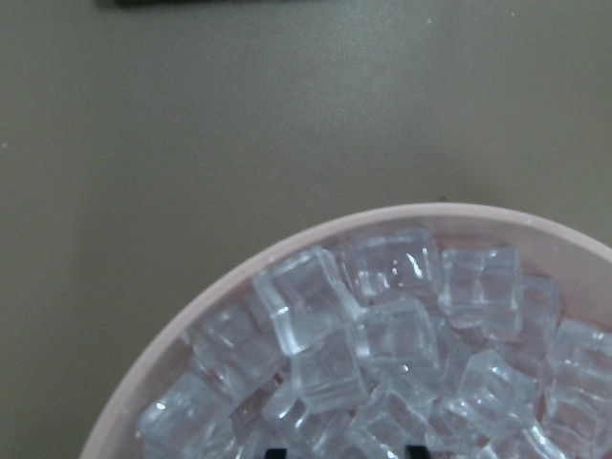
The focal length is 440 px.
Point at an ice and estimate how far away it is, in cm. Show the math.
Location: (304, 295)
Edge pixels: (285, 261), (323, 335)
Size in pixels = sqrt((323 - 285)^2 + (335 - 261)^2) = 83 px
Real size ≈ 3.1 cm
Depth = focal length * real size / size in pixels = 440 * 3.1 / 83 = 16.4 cm
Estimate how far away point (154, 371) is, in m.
0.16
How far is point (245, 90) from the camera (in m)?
0.21
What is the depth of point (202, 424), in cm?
15.6
